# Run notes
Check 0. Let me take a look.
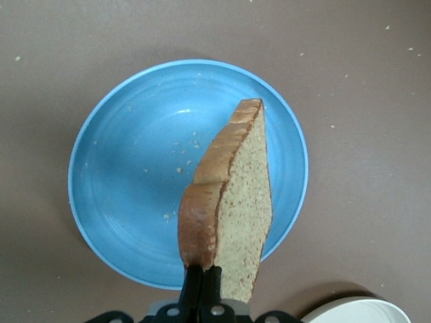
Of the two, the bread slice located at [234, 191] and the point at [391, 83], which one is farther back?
That's the point at [391, 83].
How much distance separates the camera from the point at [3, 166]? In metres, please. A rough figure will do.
0.26 meters from the camera.
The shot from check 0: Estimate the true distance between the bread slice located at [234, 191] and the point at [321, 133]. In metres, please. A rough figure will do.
Around 0.18 meters.
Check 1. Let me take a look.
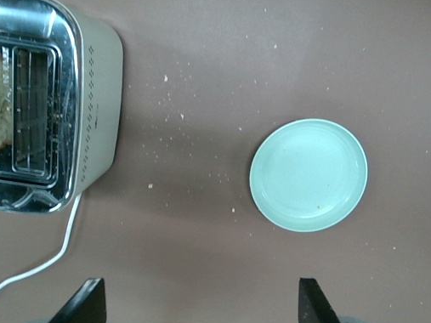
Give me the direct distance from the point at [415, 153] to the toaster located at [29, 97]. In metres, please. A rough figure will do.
It's about 0.59 meters.
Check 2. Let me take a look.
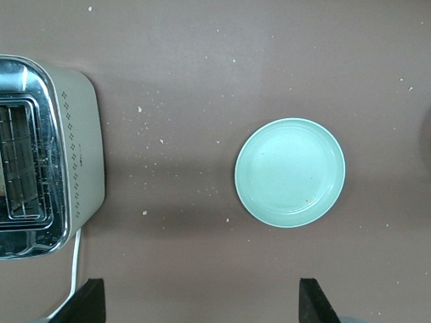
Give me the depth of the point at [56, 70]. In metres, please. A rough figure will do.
That's 0.43 meters.
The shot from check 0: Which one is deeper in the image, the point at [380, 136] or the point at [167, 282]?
The point at [380, 136] sits farther back.
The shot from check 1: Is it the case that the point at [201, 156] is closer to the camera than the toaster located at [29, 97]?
No
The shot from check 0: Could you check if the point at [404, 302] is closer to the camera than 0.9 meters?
Yes
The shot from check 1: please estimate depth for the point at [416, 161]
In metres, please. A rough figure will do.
Around 0.56 meters.
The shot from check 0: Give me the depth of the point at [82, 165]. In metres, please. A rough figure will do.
I'd estimate 0.25 meters.
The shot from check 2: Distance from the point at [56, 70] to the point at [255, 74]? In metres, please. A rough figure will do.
My estimate is 0.31 meters.
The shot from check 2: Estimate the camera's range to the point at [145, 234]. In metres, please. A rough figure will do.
0.61 meters from the camera.
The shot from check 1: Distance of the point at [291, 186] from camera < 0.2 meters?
No
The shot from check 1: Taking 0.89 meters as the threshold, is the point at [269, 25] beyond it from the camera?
No
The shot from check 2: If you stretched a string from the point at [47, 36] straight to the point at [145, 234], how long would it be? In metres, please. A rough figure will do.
Straight line: 0.38 meters.
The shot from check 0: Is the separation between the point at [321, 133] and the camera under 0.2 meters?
No
